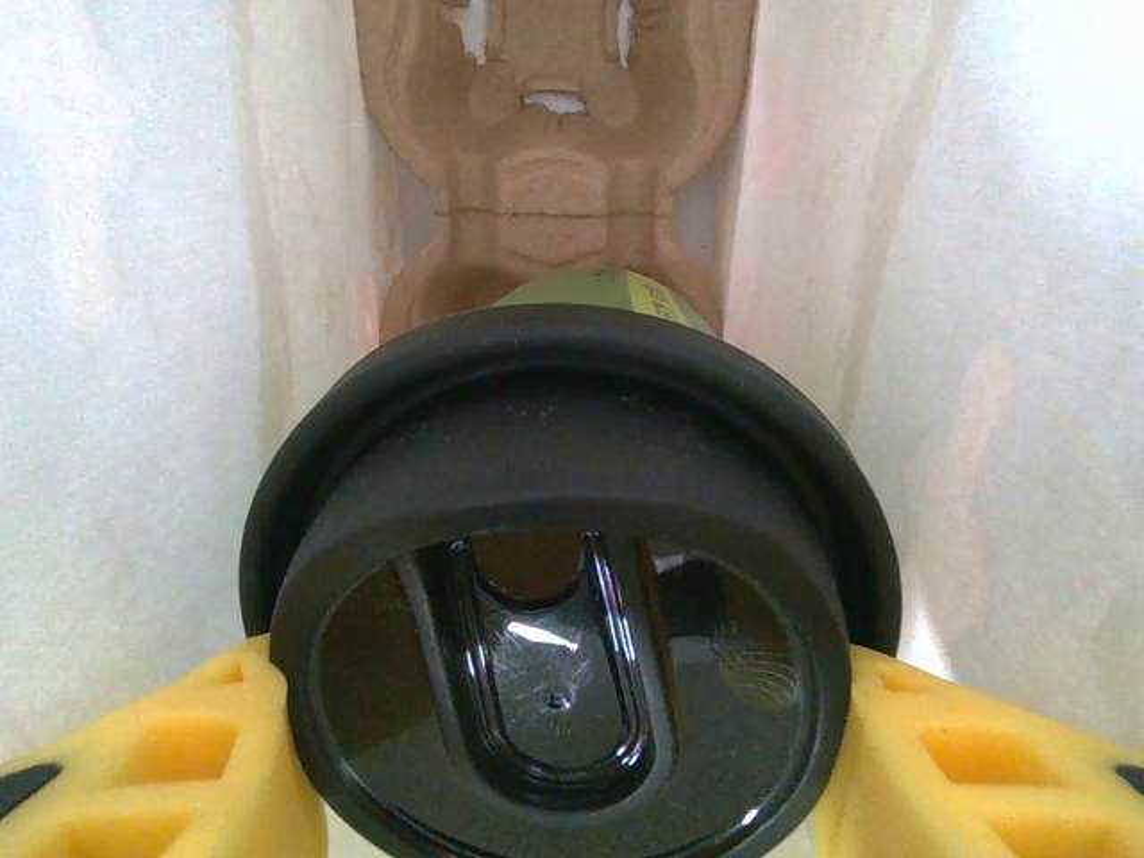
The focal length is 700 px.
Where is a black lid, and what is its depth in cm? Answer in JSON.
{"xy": [581, 549], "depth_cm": 7.6}
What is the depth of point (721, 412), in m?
0.081
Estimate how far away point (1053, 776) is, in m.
0.062
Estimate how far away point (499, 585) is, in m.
0.080
